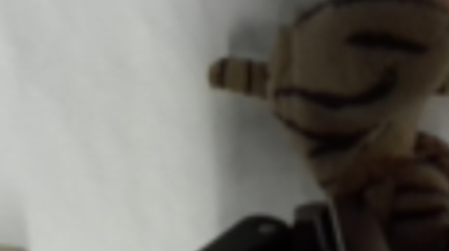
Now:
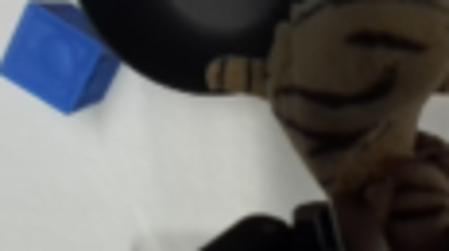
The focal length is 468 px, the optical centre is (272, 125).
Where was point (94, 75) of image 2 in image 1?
out of view
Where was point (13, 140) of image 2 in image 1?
out of view
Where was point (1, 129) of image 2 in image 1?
out of view
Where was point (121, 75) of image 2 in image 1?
out of view
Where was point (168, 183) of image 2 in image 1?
out of view
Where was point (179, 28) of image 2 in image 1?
out of view
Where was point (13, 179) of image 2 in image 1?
out of view
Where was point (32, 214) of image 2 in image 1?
out of view
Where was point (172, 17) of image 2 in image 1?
out of view
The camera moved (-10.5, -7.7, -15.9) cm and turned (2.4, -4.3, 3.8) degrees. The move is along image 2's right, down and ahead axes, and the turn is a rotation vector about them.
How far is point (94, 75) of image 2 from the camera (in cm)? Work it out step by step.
Match in image 1: out of view, so can't triangulate
Depth ≈ 32.3 cm
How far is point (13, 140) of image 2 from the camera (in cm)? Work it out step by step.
Match in image 1: out of view, so can't triangulate
Depth ≈ 37.7 cm
